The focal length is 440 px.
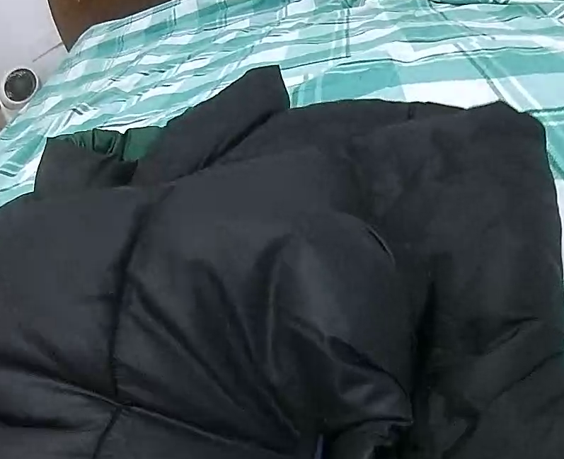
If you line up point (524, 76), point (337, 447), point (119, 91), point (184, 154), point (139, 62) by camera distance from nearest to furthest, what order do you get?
point (337, 447), point (184, 154), point (524, 76), point (119, 91), point (139, 62)

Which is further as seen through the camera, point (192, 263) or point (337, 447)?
point (192, 263)

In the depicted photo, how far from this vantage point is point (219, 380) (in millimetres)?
126

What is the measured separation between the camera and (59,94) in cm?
103.5

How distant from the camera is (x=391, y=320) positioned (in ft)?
0.382

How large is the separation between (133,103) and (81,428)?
0.593 metres

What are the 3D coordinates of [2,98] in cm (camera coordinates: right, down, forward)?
(-122.7, -64.4, 157.4)

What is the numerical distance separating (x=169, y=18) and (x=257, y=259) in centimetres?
120.6

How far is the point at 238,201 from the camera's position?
0.547 feet

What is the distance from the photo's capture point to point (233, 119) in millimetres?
281

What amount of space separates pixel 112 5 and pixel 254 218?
5.316ft

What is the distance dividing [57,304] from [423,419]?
13.9cm

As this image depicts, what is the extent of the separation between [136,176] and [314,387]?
8.47 inches

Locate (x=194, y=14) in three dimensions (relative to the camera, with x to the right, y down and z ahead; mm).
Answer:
(-252, -603, 1088)

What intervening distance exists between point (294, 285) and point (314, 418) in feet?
0.124

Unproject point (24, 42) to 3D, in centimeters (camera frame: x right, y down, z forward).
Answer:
(-116.7, -91.0, 159.2)

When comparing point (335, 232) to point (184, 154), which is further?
point (184, 154)

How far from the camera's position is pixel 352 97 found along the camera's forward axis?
35.6cm

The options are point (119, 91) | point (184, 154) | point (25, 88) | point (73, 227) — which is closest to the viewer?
point (73, 227)

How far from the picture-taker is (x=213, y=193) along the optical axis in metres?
0.178

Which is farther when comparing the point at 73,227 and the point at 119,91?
the point at 119,91

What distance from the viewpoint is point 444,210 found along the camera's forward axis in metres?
0.149

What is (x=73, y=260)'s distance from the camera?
168mm
